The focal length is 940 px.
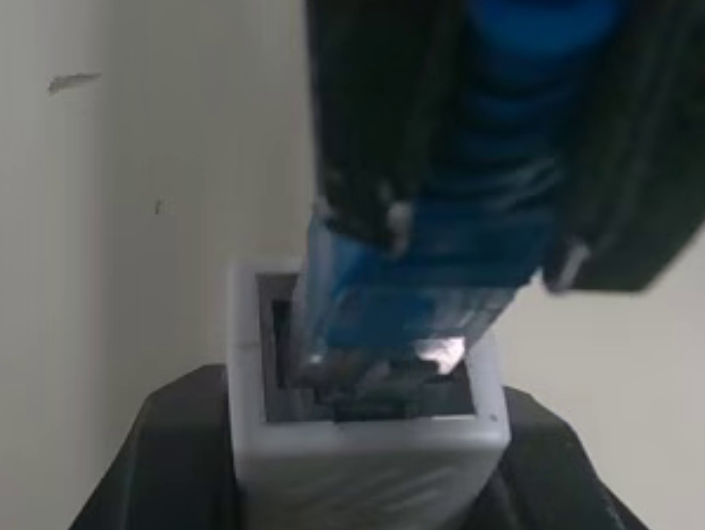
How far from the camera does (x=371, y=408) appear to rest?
71mm

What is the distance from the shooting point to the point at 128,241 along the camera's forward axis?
0.376 feet

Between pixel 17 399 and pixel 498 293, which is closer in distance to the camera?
pixel 498 293

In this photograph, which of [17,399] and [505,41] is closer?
[505,41]

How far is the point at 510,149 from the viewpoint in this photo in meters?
0.053

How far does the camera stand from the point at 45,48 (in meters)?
0.132

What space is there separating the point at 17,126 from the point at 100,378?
41mm

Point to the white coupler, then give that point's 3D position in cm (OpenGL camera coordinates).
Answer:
(361,451), at (0.1, -1.4, -7.0)

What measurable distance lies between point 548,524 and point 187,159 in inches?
2.89

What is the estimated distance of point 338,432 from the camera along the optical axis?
0.070 m

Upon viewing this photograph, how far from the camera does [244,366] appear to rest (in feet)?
0.242

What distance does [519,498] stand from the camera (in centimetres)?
7.1

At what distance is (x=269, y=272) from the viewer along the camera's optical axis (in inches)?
3.13

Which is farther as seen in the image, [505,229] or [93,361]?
[93,361]

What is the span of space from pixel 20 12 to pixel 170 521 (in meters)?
0.097

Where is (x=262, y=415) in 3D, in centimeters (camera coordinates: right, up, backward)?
(-0.7, -1.2, -7.1)

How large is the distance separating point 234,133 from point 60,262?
30 mm

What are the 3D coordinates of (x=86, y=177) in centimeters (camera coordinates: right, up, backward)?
(-3.5, 1.1, -12.0)
